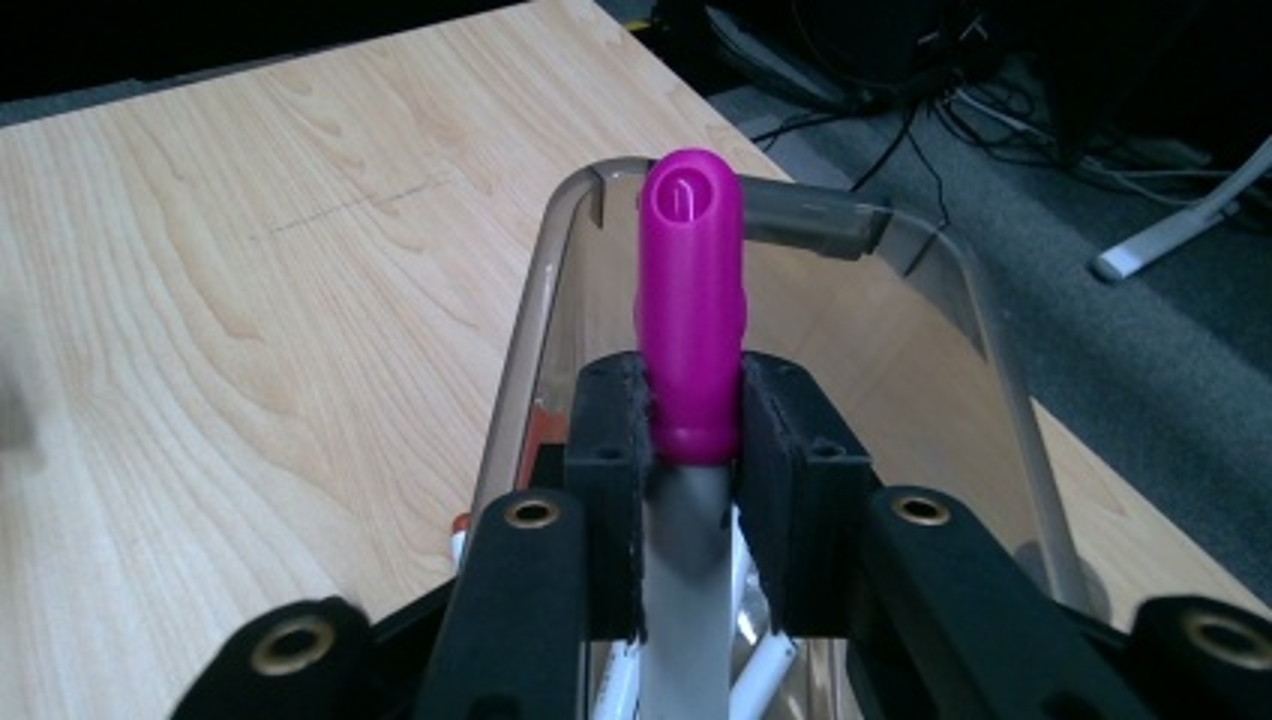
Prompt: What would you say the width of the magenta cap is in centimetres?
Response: 1.6 cm.

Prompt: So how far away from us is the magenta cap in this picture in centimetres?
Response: 9.7 cm.

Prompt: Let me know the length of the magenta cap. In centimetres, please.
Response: 4.6 cm.

